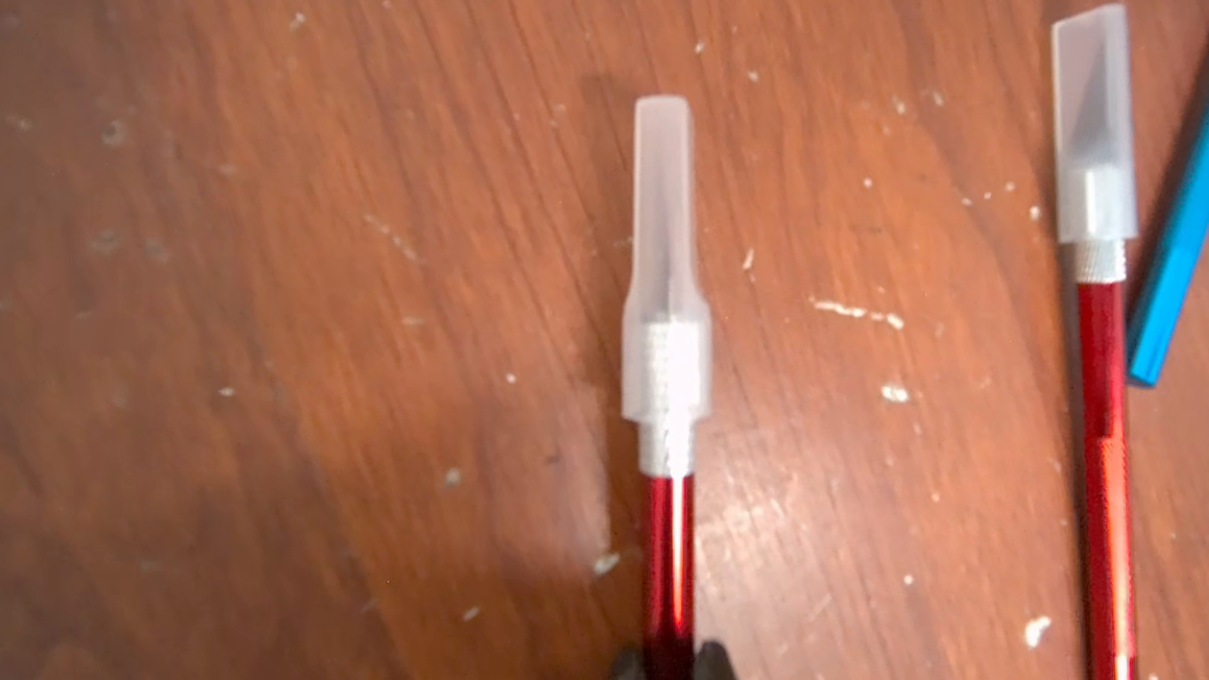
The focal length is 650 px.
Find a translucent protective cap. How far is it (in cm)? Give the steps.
Pixel: (1095, 157)
Opposite edges: (1088, 12), (1098, 241)
Size in the image = sqrt((1098 - 1088)^2 + (241 - 12)^2) = 229 px
Physical size: about 4.5 cm
Distance = focal length * physical size / size in the image = 650 * 4.5 / 229 = 12.8 cm
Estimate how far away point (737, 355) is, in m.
0.107
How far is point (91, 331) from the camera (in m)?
0.078
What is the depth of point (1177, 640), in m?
0.144
